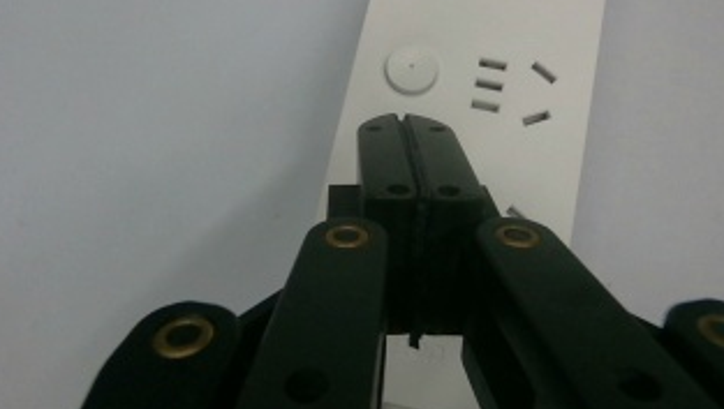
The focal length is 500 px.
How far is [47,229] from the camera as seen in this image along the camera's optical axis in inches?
6.71

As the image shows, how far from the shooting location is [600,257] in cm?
16.0

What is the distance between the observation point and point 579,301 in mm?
64

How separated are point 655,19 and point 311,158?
0.429 feet

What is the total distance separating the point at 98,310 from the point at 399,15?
0.438 feet

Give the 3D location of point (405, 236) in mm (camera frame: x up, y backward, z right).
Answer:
(-5, -86, 8)

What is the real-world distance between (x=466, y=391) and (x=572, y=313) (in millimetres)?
68

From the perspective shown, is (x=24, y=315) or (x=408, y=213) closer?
(x=408, y=213)

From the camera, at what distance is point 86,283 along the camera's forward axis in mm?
167

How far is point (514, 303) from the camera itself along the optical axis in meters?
0.065

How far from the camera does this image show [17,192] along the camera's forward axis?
174mm

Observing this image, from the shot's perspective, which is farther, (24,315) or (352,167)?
(24,315)

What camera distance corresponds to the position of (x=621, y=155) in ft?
0.541

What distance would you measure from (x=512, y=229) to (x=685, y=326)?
0.027m

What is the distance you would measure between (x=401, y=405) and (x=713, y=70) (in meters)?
0.153

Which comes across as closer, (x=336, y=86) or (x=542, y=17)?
(x=542, y=17)

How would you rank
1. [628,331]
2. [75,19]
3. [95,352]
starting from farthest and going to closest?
[75,19], [95,352], [628,331]

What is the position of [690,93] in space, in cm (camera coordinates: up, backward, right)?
(3.8, -16.7, 11.2)

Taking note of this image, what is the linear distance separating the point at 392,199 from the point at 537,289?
28 mm

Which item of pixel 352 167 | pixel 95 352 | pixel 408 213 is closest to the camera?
pixel 408 213

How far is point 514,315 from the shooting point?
65mm

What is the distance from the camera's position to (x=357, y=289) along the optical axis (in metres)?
0.066

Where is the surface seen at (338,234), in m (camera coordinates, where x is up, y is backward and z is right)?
(-0.005, -0.079, -0.004)
